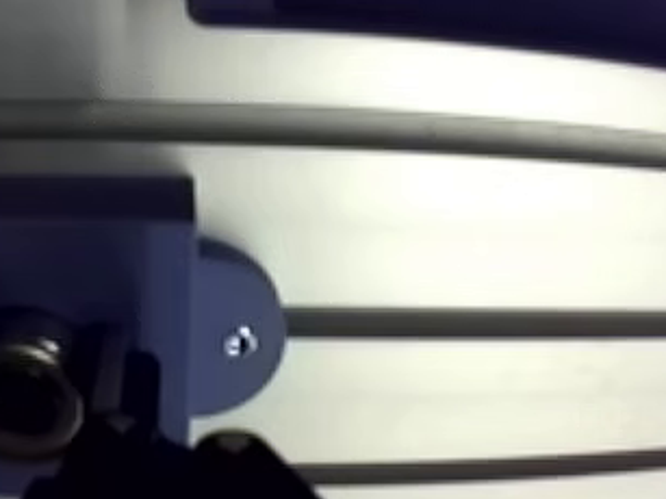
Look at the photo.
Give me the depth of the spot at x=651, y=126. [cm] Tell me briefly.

Roughly 19.9 centimetres.

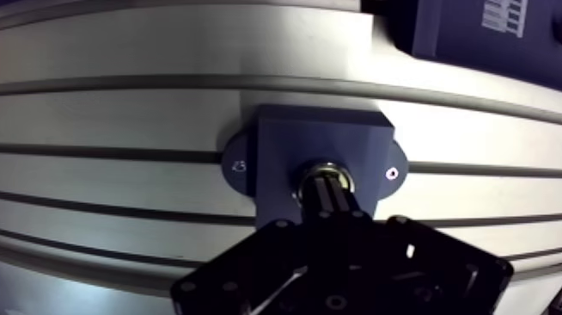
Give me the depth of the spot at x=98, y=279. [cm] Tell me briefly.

Roughly 25.5 centimetres.

